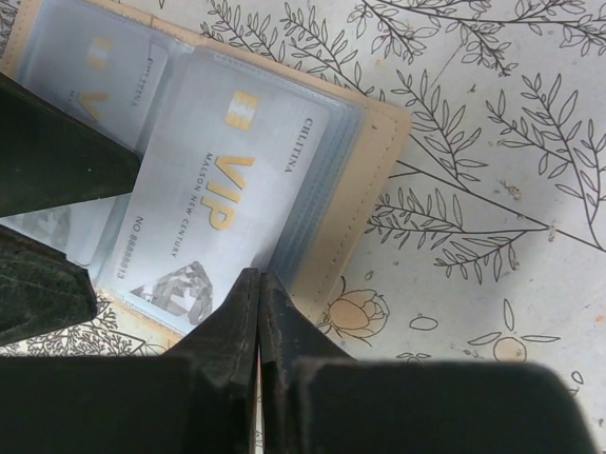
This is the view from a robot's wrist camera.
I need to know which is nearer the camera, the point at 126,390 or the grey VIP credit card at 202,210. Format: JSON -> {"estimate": "point at 126,390"}
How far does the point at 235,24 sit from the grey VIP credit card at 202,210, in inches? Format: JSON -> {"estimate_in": 2.6}
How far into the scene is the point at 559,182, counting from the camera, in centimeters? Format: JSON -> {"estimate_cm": 13.8}
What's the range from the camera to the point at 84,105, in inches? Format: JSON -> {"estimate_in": 6.5}
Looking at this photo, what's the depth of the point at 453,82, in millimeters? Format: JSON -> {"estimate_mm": 143}
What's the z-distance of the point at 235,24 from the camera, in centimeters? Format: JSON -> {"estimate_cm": 15.8}
